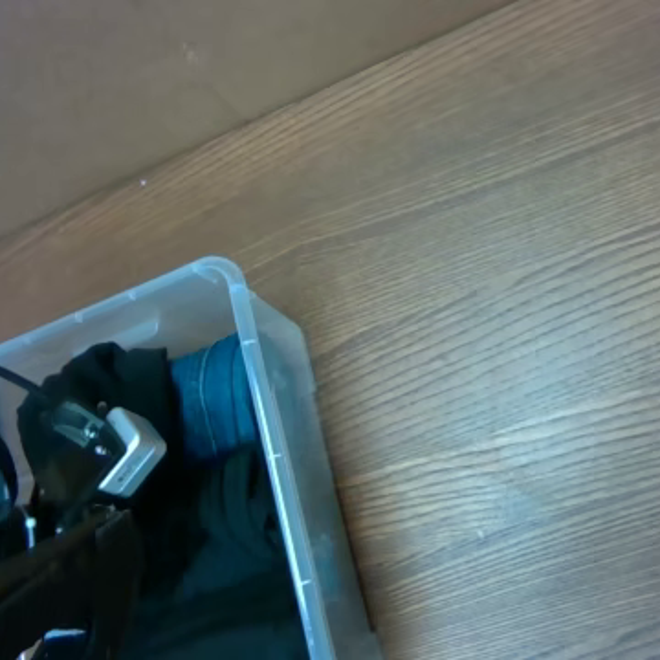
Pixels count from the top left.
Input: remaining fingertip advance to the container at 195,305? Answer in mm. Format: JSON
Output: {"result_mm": 358}
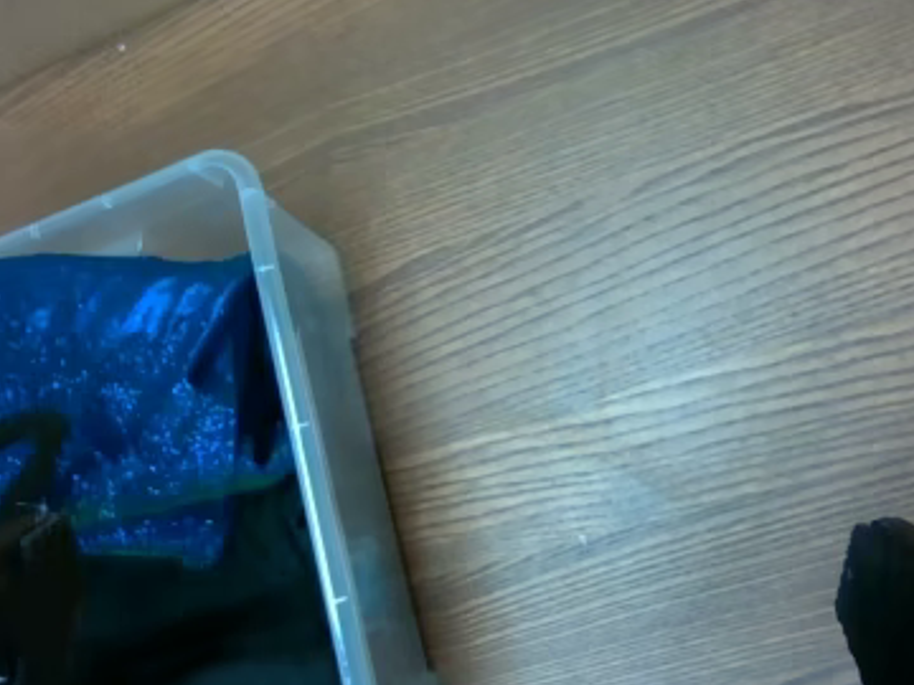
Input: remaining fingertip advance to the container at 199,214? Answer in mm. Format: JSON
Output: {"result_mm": 364}
